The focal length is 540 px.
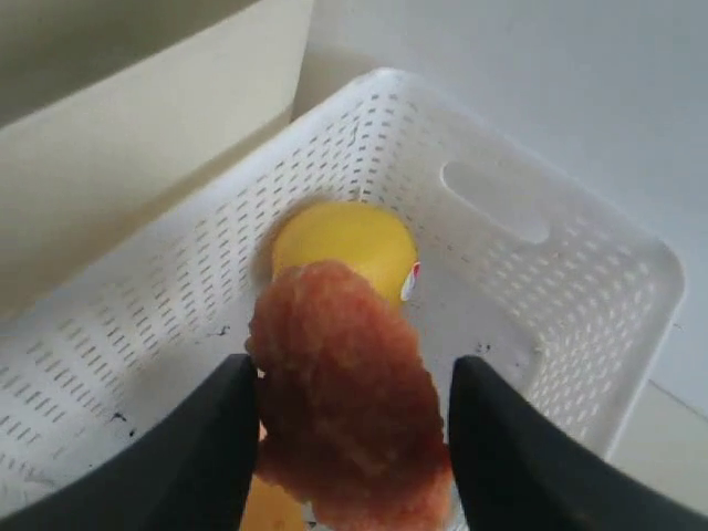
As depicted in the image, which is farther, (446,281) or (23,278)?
(446,281)

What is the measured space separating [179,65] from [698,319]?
0.719ft

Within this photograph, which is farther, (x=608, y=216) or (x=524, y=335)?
(x=524, y=335)

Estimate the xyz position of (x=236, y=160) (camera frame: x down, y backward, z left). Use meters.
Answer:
(-0.031, -0.207, 0.044)

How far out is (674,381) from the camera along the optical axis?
25.9 cm

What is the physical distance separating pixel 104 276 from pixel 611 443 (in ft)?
0.496

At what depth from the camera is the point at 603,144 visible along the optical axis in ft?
0.654

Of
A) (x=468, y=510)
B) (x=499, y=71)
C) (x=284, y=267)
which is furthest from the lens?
(x=284, y=267)

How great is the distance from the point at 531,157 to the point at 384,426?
0.145 meters

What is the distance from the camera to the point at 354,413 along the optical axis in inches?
4.12

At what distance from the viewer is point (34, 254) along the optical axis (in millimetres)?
151

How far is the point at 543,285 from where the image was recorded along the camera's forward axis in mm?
245

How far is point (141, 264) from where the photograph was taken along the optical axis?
17.0cm

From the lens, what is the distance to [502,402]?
9.5cm

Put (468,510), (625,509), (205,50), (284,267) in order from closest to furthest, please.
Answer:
(625,509), (468,510), (205,50), (284,267)

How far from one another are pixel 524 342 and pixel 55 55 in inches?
11.48

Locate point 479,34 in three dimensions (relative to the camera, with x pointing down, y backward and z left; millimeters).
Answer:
(-76, -199, -46)

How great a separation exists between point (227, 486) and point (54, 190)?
0.089 m

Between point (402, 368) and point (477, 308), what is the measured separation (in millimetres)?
170

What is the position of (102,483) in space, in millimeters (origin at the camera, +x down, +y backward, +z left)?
(31, -70, 32)

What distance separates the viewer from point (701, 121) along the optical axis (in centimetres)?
17.4

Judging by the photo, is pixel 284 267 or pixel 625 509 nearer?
pixel 625 509

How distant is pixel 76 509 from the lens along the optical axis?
63 millimetres
